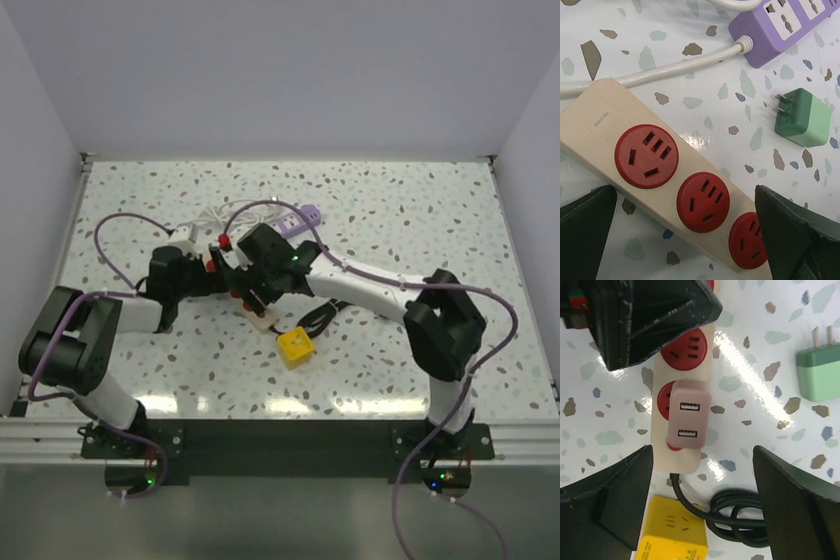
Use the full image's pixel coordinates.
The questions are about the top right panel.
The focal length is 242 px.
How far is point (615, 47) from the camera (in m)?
0.17
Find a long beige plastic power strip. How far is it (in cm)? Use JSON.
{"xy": [588, 121], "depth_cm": 12.4}
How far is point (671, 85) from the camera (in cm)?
18.2
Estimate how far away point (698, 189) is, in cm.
14.6
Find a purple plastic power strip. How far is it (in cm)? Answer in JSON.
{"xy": [786, 25], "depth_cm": 20.7}
